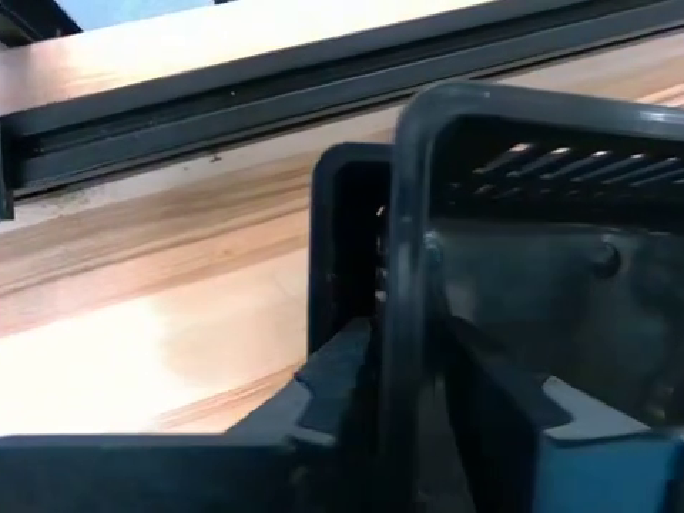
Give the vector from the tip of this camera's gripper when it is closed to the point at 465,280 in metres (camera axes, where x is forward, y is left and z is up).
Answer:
(0.029, -0.021, 0.013)

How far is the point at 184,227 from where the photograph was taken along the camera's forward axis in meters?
0.154

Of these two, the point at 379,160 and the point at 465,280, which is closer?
the point at 379,160

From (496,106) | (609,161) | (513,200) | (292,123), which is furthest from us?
(292,123)

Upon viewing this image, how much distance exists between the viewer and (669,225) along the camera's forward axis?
0.145 m

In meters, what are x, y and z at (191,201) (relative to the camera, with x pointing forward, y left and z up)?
(0.154, 0.049, 0.018)

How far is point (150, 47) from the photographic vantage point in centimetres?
14.9

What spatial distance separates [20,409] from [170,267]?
6.3cm

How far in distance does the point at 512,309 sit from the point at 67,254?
141 mm

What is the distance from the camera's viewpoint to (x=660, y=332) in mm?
149

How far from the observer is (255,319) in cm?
15.7

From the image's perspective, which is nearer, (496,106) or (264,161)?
(496,106)

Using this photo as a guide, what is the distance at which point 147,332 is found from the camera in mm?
153

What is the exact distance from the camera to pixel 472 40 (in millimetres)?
151

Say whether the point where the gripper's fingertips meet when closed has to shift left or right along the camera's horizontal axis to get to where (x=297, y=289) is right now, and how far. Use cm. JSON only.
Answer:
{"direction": "left", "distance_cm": 3.2}

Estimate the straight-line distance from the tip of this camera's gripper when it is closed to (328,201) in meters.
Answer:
0.038

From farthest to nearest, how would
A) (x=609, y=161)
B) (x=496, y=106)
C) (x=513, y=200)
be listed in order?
(x=513, y=200) > (x=609, y=161) > (x=496, y=106)

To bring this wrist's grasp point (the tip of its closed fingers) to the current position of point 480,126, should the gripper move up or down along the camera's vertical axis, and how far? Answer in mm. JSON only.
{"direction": "up", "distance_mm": 42}

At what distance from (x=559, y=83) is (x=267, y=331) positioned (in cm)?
13.9

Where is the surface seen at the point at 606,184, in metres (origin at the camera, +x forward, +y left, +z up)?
(0.113, -0.067, 0.018)

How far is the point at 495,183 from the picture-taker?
0.376ft

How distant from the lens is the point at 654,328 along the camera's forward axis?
0.487ft

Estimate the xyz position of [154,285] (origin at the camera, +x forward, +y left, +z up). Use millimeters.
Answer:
(153, 61, -9)

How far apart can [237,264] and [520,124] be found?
10.6 centimetres

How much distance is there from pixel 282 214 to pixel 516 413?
0.111 m
